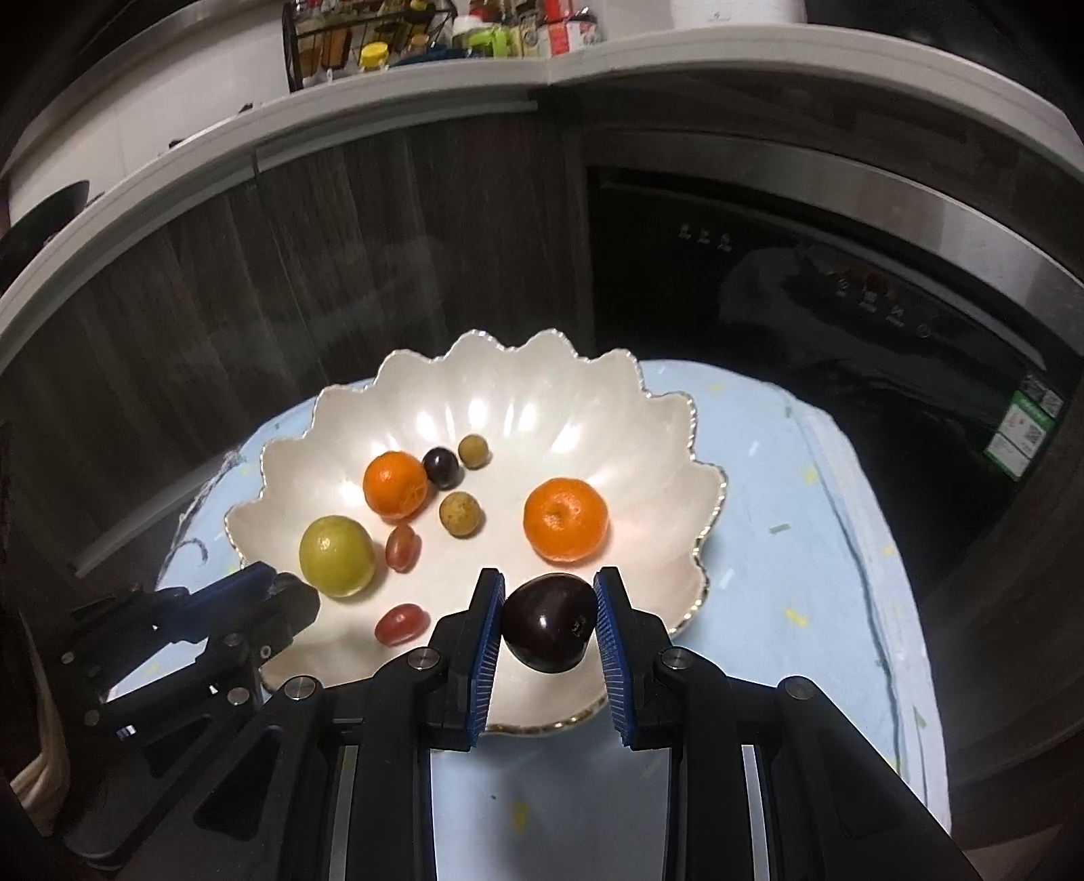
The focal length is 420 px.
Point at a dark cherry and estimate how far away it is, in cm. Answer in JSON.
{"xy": [547, 619], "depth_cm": 9.9}
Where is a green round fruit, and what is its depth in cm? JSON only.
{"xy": [337, 555], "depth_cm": 20.5}
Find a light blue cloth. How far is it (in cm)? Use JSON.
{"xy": [811, 591], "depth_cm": 20.1}
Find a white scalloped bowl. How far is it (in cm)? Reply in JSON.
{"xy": [551, 411], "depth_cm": 29.7}
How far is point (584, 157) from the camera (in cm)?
44.4
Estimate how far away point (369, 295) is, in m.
0.454
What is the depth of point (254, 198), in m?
0.297
